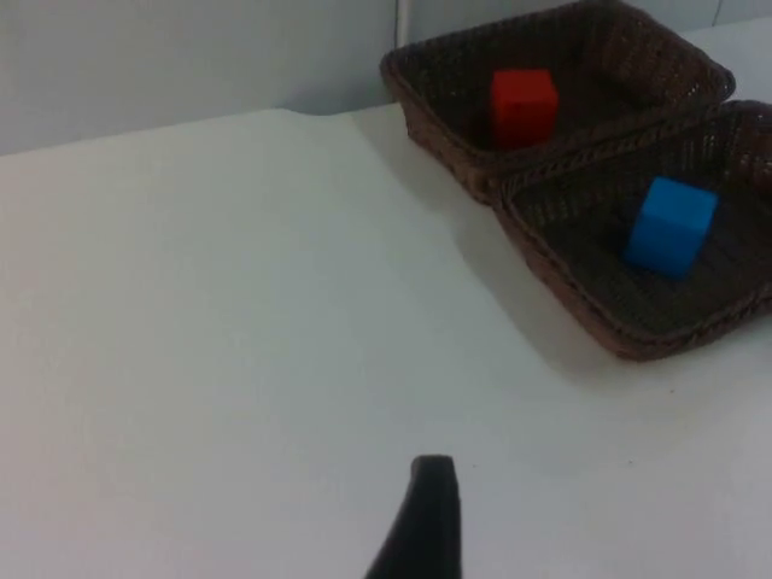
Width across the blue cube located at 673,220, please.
4.9 centimeters
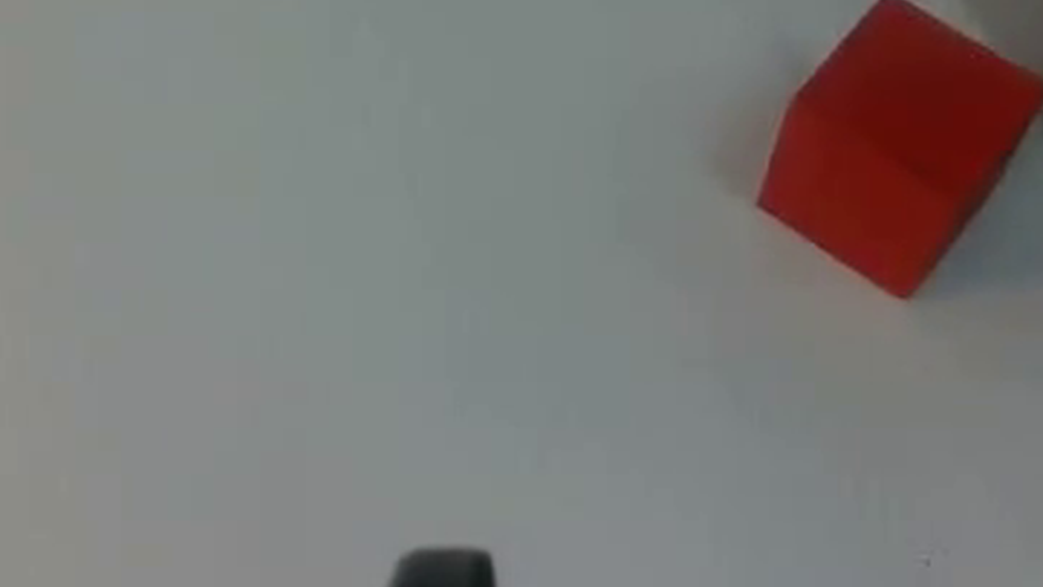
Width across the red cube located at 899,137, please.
5.2 centimeters
